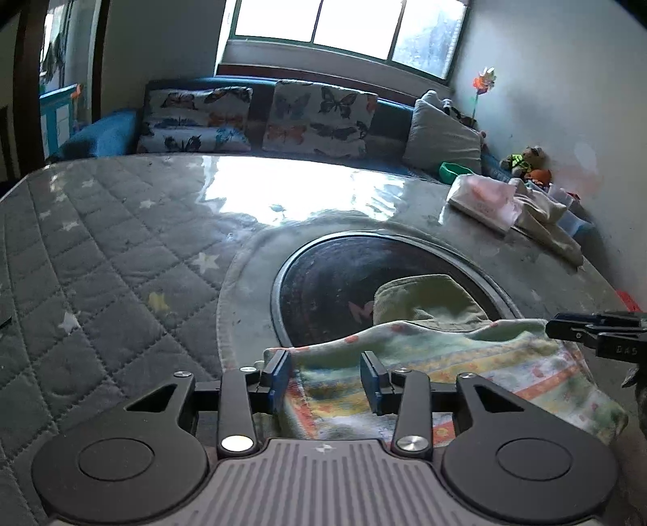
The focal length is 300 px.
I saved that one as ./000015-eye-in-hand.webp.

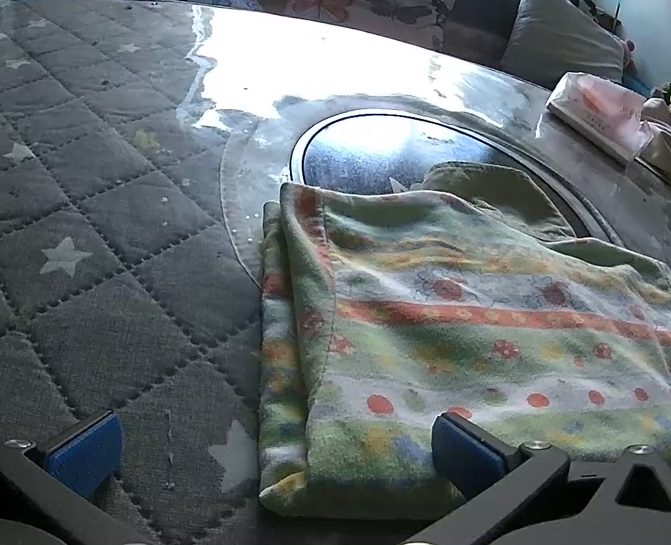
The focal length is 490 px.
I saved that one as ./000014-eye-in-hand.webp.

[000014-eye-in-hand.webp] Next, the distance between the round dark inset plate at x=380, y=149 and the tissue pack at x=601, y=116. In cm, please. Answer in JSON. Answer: {"answer_cm": 33.3}
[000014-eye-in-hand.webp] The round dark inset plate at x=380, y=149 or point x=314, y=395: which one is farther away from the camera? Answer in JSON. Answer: {"answer": "round dark inset plate at x=380, y=149"}
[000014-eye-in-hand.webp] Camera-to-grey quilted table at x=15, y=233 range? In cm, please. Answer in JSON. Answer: {"answer_cm": 19.0}
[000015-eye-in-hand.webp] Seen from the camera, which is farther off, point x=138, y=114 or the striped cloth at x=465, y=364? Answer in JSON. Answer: {"answer": "point x=138, y=114"}
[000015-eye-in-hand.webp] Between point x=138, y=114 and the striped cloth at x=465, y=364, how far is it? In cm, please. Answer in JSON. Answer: {"answer_cm": 179.6}
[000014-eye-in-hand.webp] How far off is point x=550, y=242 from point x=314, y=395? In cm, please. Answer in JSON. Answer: {"answer_cm": 20.7}
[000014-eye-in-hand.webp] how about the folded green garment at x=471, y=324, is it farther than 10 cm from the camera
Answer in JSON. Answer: {"answer": true}
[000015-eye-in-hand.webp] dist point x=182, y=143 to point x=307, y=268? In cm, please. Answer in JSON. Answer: {"answer_cm": 135.4}
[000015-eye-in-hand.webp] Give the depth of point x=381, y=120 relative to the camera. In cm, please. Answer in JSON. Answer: {"answer_cm": 166.6}
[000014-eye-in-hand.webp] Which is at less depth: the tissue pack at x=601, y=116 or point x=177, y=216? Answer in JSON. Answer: {"answer": "point x=177, y=216"}
